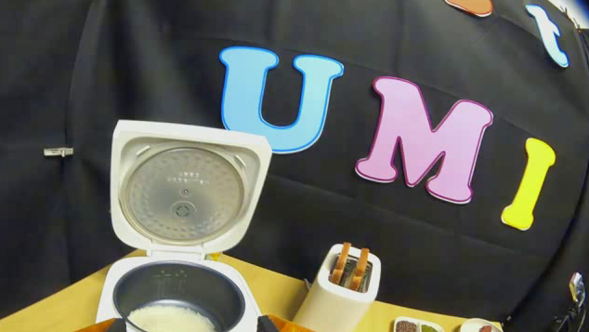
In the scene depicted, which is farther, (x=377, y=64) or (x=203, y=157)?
(x=377, y=64)

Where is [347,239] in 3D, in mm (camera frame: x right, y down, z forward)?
(154, 217, 781)

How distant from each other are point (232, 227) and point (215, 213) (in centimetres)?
4.6

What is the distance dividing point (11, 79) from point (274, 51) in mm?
756

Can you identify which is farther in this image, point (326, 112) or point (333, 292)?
point (326, 112)

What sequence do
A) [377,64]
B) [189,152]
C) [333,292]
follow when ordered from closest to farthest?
[189,152] → [333,292] → [377,64]

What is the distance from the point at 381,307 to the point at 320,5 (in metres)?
0.904

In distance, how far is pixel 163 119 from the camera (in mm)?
787

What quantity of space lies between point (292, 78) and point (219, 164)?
43.5cm

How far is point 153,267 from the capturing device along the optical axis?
0.423 m

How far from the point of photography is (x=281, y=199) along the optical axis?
0.792m

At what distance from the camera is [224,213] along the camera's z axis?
18.72 inches

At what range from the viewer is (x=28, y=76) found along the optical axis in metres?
0.571

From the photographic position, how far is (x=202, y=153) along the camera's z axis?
0.409 metres

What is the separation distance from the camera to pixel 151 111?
0.782 m

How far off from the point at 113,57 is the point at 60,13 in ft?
0.878

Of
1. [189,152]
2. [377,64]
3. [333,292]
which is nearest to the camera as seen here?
[189,152]

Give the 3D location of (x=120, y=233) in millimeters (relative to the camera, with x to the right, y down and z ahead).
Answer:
(-277, 126, 408)

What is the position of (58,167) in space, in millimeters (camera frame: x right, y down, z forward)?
(-758, -8, 744)

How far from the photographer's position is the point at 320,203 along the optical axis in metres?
0.783

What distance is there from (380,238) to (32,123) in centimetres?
108.1

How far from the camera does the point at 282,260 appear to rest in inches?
31.84
